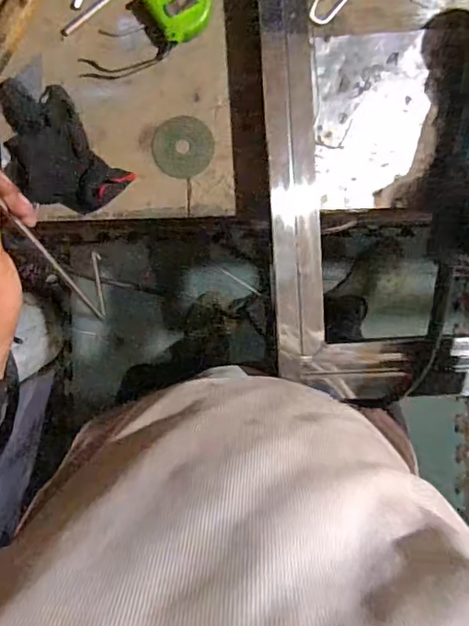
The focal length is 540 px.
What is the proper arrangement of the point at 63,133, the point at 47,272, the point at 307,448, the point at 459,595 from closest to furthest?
the point at 459,595 → the point at 307,448 → the point at 63,133 → the point at 47,272

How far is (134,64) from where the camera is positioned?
1.903 feet

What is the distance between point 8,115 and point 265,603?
22.00 inches

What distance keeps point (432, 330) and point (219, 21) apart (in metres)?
0.400

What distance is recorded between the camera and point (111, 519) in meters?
0.262

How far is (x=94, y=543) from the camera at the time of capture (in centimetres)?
24.5

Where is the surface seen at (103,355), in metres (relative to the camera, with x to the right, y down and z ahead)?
(-0.345, 0.108, 1.393)

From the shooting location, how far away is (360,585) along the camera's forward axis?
0.232m

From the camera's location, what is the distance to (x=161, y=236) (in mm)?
1345

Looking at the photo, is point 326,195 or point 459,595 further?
point 326,195

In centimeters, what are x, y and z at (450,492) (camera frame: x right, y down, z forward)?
(31.9, 26.5, 88.3)

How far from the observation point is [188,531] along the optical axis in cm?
25.0

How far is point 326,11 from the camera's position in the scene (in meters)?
0.573

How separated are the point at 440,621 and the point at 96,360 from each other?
1.257 meters

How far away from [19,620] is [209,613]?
0.231ft

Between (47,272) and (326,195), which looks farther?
(47,272)

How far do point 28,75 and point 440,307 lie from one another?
51.3cm

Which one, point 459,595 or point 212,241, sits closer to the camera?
point 459,595

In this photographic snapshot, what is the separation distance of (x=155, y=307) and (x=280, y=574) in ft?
3.908

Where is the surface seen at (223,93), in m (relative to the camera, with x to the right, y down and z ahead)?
(-0.012, -0.246, 0.585)

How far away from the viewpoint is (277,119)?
0.545m

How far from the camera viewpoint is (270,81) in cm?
53.8

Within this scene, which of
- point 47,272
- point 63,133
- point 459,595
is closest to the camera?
point 459,595
